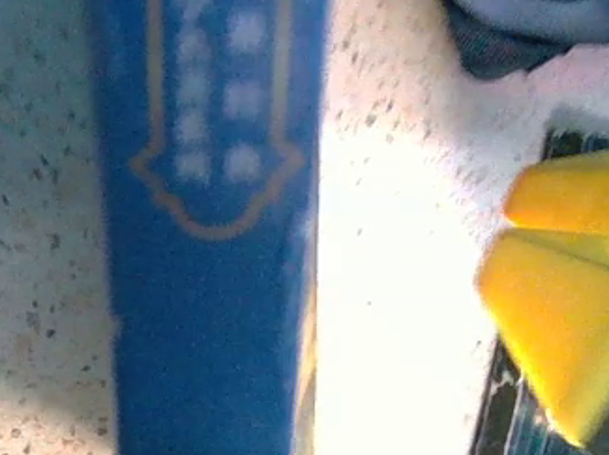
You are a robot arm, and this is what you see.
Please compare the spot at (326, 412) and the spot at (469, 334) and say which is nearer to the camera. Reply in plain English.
Of the spot at (469, 334) and the spot at (326, 412), the one nearer the lens is the spot at (326, 412).
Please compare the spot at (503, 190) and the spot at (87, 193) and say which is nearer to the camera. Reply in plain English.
Of the spot at (87, 193) and the spot at (503, 190), the one nearer the lens is the spot at (87, 193).
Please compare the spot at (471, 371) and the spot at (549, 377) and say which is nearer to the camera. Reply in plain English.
Of the spot at (549, 377) and the spot at (471, 371), the one nearer the lens is the spot at (549, 377).
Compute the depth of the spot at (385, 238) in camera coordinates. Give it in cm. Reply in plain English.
The spot at (385, 238) sits 24.7 cm from the camera.
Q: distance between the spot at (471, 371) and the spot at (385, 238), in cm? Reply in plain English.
A straight line from the spot at (471, 371) to the spot at (385, 238) would be 9.7 cm long.
